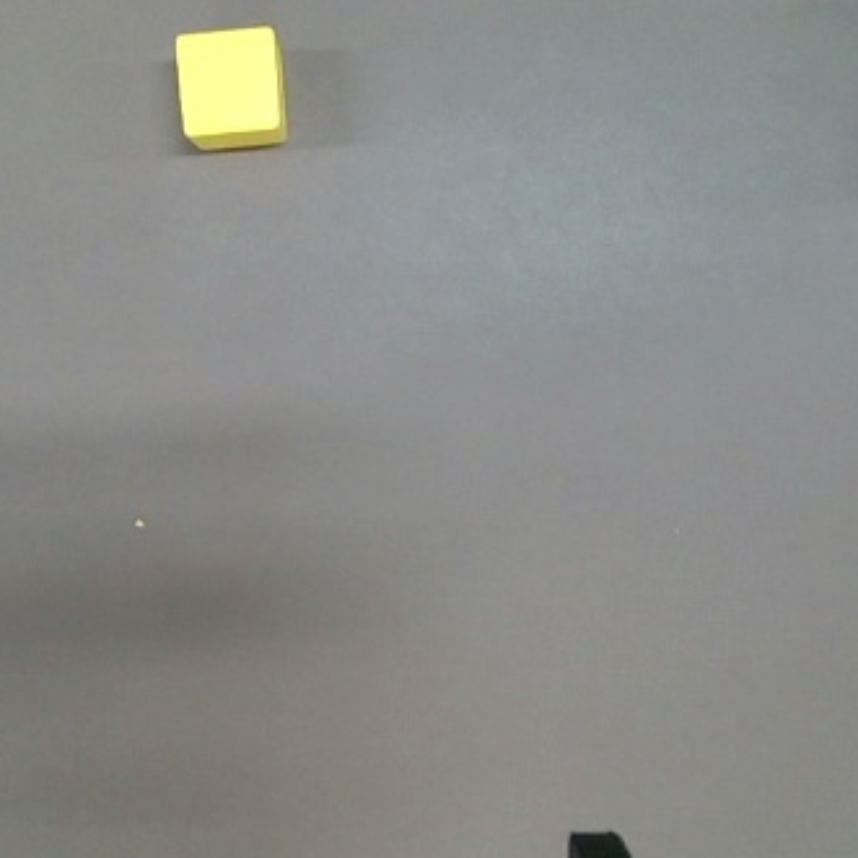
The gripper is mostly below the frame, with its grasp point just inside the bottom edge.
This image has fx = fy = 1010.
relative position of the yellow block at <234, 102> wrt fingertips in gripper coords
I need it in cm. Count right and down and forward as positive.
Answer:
[-3.9, -21.2, 36.4]
